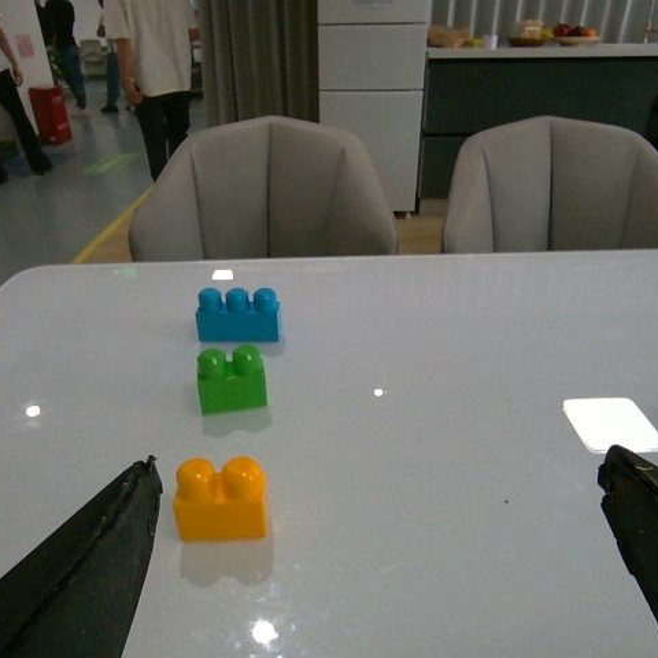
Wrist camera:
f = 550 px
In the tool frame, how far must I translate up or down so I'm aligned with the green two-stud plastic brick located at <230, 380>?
down 22.1 cm
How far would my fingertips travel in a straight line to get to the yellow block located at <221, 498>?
30.1 cm
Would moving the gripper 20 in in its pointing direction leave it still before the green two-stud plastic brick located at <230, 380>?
no
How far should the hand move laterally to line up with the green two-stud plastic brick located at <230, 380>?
left 8.7 cm
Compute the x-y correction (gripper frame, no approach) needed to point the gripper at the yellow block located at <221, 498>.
left 7.4 cm, then down 21.7 cm
